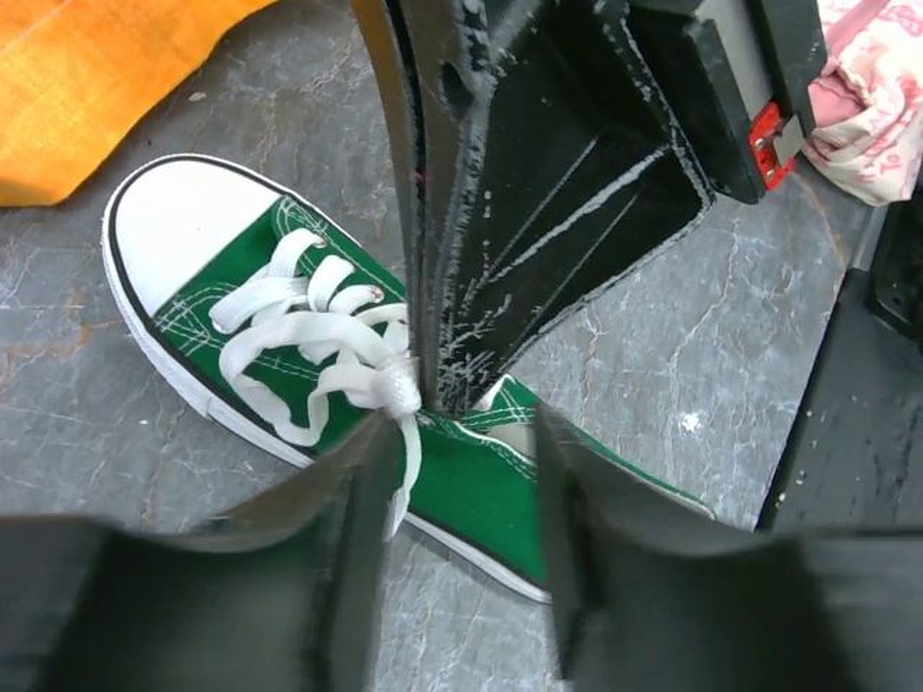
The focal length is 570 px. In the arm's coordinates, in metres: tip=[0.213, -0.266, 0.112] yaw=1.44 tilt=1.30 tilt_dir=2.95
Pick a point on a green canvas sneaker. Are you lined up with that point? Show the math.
Green canvas sneaker: at (264, 313)
Where the gripper would land if lowered straight down: (464, 418)
Gap right in the image ≈ -0.062 m
Gap up in the image ≈ 0.048 m
Image right, in the arm's axes = (cos(yaw), sin(yaw)) = (cos(1.44), sin(1.44)) = (0.130, 0.991)
Image up, in the arm's axes = (-sin(yaw), cos(yaw)) = (-0.991, 0.130)
Move = gap right × image right + gap up × image up = -0.062 × (0.130, 0.991) + 0.048 × (-0.991, 0.130) = (-0.056, -0.055) m
Target = tip + move = (0.213, -0.266) + (-0.056, -0.055) = (0.157, -0.321) m
Length of the move = √((-0.056)² + (-0.055)²) = 0.078 m
Lined up (within 0.02 m)? 0.078 ≥ 0.02, so no
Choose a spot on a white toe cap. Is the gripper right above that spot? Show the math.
White toe cap: at (175, 215)
Where the gripper would land if lowered straight down: (464, 418)
Gap right in the image ≈ -0.102 m
Gap up in the image ≈ 0.091 m
Image right, in the arm's axes = (cos(yaw), sin(yaw)) = (cos(1.44), sin(1.44)) = (0.130, 0.991)
Image up, in the arm's axes = (-sin(yaw), cos(yaw)) = (-0.991, 0.130)
Move = gap right × image right + gap up × image up = -0.102 × (0.130, 0.991) + 0.091 × (-0.991, 0.130) = (-0.103, -0.089) m
Target = tip + move = (0.213, -0.266) + (-0.103, -0.089) = (0.110, -0.355) m
Length of the move = √((-0.103)² + (-0.089)²) = 0.136 m
Lined up (within 0.02 m)? 0.136 ≥ 0.02, so no
